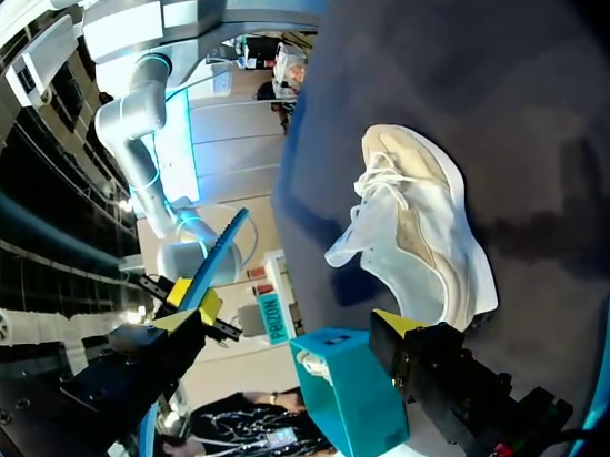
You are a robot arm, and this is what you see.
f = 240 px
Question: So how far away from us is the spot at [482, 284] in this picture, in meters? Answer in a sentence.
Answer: It's about 0.19 m away.

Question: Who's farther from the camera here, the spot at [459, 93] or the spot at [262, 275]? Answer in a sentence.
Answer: The spot at [262, 275] is further away.

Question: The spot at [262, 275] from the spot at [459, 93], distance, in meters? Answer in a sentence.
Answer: My estimate is 2.20 m.

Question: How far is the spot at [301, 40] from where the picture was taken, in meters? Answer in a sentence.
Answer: The camera is 1.90 m from the spot at [301, 40].

